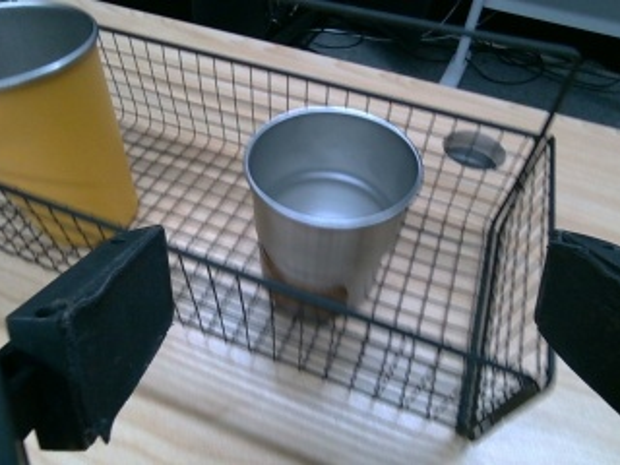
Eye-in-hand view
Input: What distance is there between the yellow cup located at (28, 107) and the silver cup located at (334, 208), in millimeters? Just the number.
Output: 147
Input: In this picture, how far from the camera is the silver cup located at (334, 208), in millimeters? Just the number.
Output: 229
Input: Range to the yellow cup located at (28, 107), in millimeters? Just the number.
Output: 177
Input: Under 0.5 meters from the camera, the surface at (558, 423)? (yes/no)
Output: Yes
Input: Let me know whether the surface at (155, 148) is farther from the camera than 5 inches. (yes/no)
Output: Yes
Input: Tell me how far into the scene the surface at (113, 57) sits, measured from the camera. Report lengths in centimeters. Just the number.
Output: 40.6
